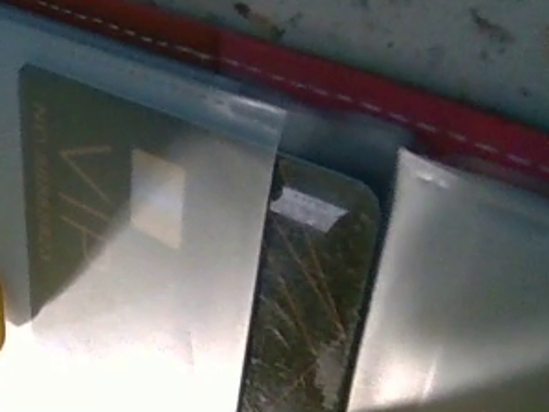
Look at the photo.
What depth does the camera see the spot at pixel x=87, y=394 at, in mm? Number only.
116

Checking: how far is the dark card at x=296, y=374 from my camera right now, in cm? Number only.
8.4

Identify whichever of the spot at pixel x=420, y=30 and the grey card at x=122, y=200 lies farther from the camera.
grey card at x=122, y=200

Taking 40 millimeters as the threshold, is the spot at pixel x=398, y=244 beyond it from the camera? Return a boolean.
True

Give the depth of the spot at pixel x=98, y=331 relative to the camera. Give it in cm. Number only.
10.7

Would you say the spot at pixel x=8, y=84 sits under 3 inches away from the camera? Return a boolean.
False

